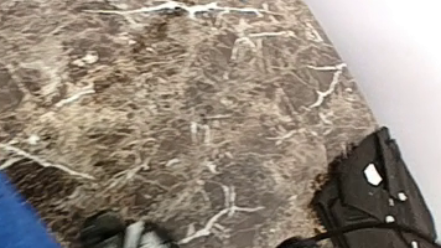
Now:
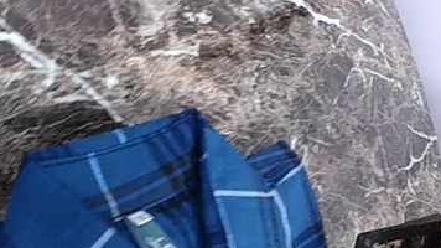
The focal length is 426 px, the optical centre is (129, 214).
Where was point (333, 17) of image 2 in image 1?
[209, 3]
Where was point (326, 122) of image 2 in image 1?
[221, 97]
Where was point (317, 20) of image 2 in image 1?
[193, 12]
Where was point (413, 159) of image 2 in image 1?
[321, 93]
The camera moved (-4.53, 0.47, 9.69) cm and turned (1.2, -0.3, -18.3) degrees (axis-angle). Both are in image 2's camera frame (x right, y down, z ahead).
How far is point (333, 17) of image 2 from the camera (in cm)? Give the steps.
Same point in image 1: (209, 3)
Lens distortion: too large to triangulate
Depth ≈ 40.7 cm
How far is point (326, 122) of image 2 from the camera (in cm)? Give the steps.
Same point in image 1: (221, 97)
Lens distortion: too large to triangulate
Depth ≈ 36.7 cm
